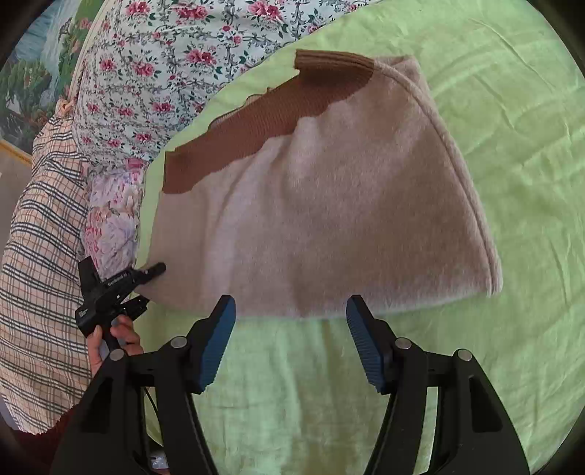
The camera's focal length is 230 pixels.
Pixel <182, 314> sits 12 in from the camera.
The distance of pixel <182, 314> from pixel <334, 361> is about 10 in.
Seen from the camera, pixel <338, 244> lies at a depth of 7 in.
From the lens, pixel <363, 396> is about 5 in away.
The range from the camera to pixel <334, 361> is 6 in.
